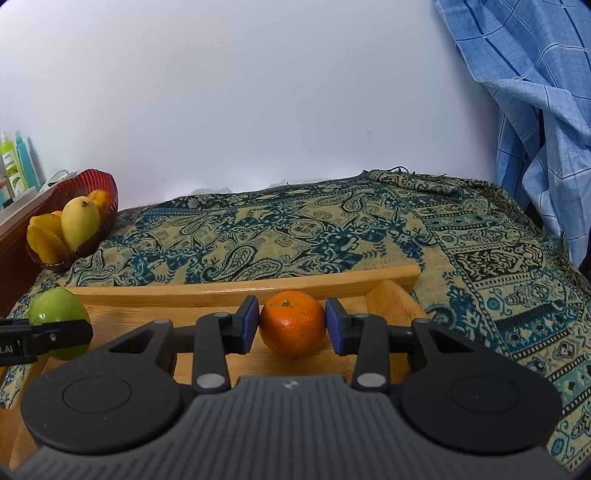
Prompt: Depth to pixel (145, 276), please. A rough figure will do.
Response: I'd say 28 cm.

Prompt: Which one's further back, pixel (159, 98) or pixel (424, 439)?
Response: Pixel (159, 98), by depth.

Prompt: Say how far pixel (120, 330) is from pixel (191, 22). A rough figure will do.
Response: 53 cm or so.

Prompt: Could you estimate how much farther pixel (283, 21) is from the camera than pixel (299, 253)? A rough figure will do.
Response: 11 cm more distance.

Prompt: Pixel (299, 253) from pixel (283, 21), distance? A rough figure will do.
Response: About 42 cm apart.

